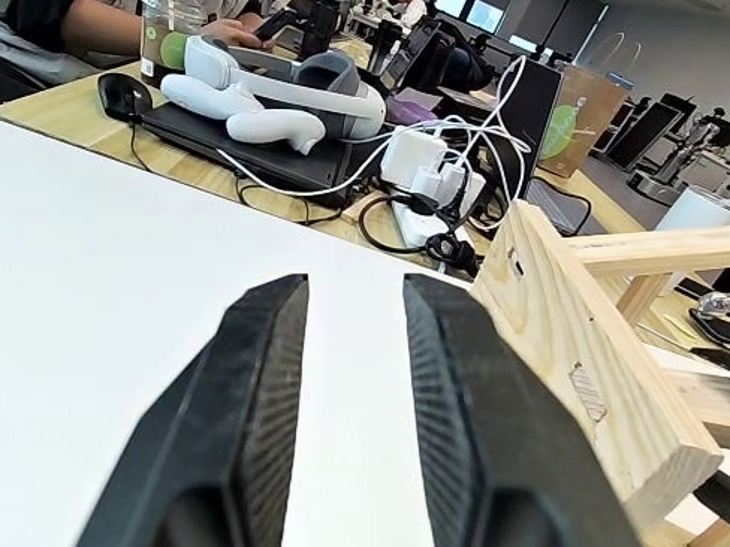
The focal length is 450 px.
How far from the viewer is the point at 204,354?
0.067 meters

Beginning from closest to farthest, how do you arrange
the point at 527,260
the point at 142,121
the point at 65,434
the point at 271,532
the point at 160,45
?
the point at 271,532
the point at 65,434
the point at 527,260
the point at 142,121
the point at 160,45

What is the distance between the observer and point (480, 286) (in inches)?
13.95

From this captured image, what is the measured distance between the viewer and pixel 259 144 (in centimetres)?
61.5

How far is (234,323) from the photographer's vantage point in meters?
0.072

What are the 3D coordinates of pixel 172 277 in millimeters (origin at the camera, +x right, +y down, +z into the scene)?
(-160, 3, 373)

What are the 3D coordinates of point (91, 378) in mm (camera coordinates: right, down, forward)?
(-165, 64, 273)

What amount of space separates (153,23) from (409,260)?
0.548 metres

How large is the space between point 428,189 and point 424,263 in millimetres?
129

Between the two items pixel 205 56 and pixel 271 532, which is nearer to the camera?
pixel 271 532

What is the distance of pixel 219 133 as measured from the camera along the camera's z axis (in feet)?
1.962

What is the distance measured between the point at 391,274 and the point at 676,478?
1.169 feet

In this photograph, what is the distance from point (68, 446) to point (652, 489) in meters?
0.275

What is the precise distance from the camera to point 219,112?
1.956 ft

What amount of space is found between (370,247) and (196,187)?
0.214 metres

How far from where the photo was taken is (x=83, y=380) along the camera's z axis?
26.9 centimetres

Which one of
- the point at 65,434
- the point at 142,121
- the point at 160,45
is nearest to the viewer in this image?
the point at 65,434

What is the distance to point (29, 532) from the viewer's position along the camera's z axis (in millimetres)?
200

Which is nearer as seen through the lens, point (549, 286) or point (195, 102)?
point (549, 286)

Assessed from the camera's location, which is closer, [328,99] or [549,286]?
[549,286]

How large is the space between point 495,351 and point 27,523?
0.242 m

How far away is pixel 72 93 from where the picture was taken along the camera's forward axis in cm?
60.3

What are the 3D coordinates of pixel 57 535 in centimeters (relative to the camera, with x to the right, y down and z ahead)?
(-13.9, 11.9, 20.4)
